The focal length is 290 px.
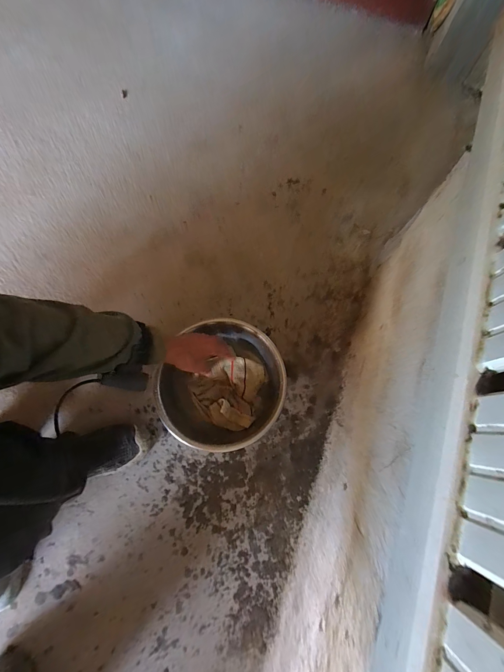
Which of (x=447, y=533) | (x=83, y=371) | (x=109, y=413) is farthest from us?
(x=109, y=413)

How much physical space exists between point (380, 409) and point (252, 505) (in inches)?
14.29

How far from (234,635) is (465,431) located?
0.661 m

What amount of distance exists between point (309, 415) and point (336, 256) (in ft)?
1.583

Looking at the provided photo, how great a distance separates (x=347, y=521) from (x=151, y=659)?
18.95 inches

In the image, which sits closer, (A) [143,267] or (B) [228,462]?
(B) [228,462]

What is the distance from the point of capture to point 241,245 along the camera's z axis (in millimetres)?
901

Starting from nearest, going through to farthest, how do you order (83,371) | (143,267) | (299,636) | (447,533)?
(447,533)
(83,371)
(299,636)
(143,267)

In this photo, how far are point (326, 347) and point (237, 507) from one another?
1.417ft

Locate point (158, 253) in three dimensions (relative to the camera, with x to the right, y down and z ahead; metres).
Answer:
(-0.284, -0.250, 0.880)

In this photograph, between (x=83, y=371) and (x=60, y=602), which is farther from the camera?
(x=60, y=602)

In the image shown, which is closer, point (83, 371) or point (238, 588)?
point (83, 371)

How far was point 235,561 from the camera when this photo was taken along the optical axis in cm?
60.8

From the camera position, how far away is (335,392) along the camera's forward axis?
0.735 metres

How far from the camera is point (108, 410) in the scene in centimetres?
73.1

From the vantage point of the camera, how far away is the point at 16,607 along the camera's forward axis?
1.862 feet

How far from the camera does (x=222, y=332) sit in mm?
698

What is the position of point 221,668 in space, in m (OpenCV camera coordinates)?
(-0.060, 0.645, 0.561)

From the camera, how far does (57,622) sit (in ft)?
1.873

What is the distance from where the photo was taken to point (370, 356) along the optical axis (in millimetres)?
633

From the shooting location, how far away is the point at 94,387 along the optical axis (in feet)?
2.343

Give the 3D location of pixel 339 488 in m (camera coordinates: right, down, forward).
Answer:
(0.166, 0.290, 0.549)

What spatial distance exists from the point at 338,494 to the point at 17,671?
0.681 m
